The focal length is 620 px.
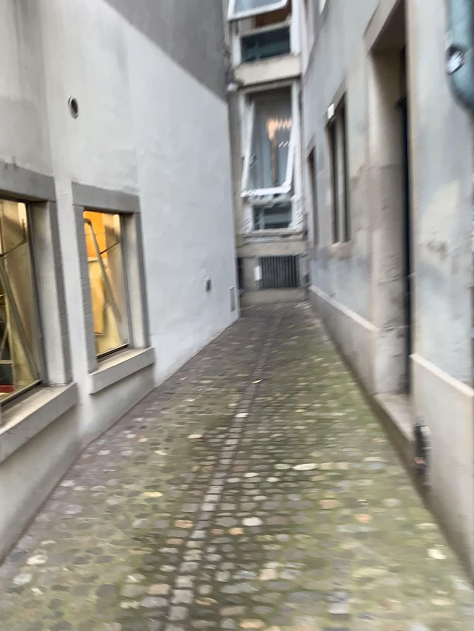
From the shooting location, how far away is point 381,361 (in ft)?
13.4

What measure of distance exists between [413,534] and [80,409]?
2244 millimetres

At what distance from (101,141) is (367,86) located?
1.96 meters

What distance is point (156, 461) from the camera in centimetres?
384

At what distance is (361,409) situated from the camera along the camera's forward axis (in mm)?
4587

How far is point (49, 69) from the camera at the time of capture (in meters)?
3.87

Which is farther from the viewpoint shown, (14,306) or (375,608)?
(14,306)

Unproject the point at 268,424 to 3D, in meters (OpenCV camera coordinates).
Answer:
(0.23, 0.79, 4.42)

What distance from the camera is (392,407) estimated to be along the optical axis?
12.3ft

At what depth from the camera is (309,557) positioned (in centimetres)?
275

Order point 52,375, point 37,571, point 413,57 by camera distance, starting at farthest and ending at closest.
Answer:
point 52,375
point 413,57
point 37,571

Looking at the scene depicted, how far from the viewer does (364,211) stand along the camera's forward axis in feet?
14.7

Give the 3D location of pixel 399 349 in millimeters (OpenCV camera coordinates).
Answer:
(971, 205, 3720)

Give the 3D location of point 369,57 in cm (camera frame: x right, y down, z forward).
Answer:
(88, -171, 415)

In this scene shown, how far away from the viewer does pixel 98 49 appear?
15.5ft

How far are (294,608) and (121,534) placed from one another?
1.01 m

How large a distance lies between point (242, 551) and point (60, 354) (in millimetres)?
1842

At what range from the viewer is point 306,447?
3.96 metres

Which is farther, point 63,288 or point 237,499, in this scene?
point 63,288

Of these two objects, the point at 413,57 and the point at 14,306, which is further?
the point at 14,306

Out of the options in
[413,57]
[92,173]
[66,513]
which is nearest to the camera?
[413,57]

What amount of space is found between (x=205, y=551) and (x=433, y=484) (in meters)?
1.12

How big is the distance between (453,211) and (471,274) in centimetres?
26
